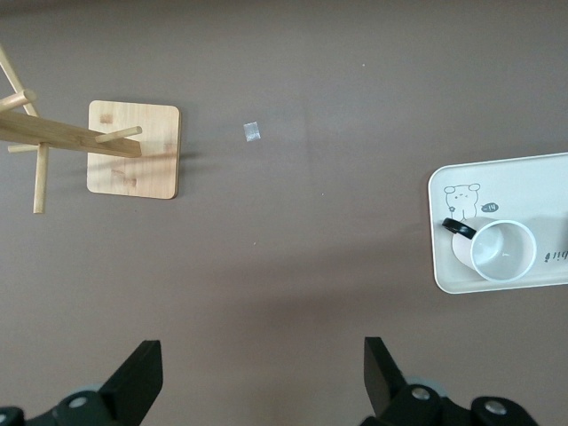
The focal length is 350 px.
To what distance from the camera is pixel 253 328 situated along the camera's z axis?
0.622 metres

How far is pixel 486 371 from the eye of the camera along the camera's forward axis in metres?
0.603

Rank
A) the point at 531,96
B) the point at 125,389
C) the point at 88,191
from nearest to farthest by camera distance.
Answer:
the point at 125,389 < the point at 531,96 < the point at 88,191

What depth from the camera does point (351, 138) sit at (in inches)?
22.82

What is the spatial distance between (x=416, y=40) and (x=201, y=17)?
36.1 cm

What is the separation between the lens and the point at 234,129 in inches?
23.23

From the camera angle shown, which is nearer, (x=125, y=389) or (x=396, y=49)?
(x=125, y=389)

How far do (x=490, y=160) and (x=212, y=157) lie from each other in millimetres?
469

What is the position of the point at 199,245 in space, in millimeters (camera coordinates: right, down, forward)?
(-156, 51, 613)

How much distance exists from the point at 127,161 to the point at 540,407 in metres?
0.845

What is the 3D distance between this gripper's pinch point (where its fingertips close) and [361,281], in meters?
0.462

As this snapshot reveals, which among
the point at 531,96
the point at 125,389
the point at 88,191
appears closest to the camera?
the point at 125,389

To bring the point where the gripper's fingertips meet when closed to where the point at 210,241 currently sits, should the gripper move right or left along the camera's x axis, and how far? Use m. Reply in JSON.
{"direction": "left", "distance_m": 0.125}

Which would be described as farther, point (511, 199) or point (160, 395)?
point (160, 395)

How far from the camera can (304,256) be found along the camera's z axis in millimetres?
604

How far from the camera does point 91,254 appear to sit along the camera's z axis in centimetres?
62.7

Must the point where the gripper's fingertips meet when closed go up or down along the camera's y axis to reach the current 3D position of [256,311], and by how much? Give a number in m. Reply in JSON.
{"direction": "down", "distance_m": 0.109}

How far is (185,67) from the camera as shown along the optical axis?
23.03 inches

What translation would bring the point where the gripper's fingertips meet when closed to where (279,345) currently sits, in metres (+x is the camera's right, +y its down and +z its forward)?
(-0.004, 0.171, 0.457)

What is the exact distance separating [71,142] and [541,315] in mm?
769

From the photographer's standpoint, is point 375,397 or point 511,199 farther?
point 511,199

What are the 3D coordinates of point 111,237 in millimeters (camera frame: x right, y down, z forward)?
(-319, 37, 622)

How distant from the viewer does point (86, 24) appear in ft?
1.929

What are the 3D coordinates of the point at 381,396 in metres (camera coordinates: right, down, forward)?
(0.034, 0.064, 0.121)

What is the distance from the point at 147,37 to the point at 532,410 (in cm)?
93.3

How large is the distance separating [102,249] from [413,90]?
0.612 m

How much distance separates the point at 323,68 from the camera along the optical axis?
572mm
